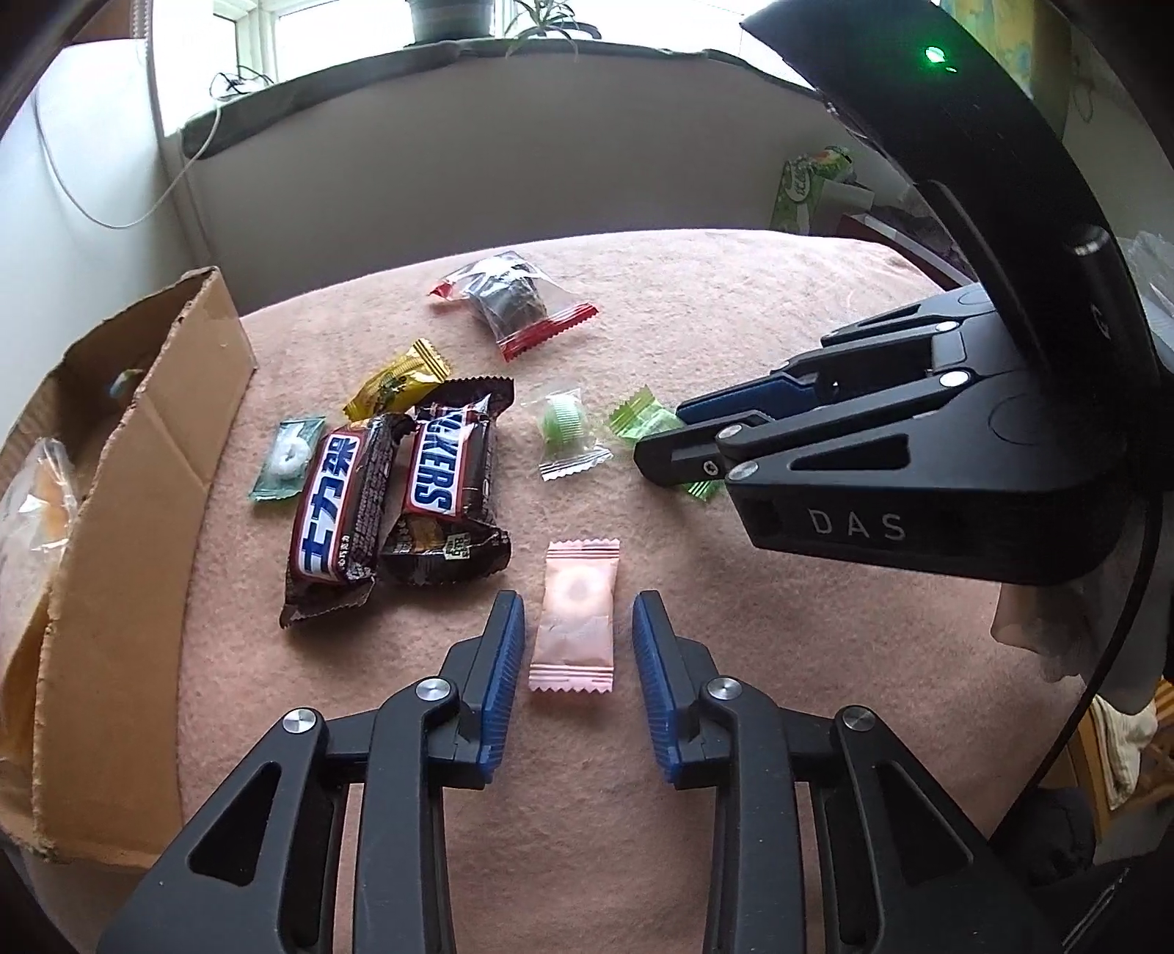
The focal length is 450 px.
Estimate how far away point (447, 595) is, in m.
0.129
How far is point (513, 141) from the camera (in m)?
0.529
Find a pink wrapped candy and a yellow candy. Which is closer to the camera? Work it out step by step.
Pink wrapped candy: at (574, 617), depth ~ 12.0 cm
Yellow candy: at (400, 379), depth ~ 16.2 cm
Comparison: 12.0 < 16.2
Closer: pink wrapped candy
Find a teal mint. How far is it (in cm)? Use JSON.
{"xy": [288, 459], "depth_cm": 15.2}
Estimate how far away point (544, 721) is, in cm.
10.7
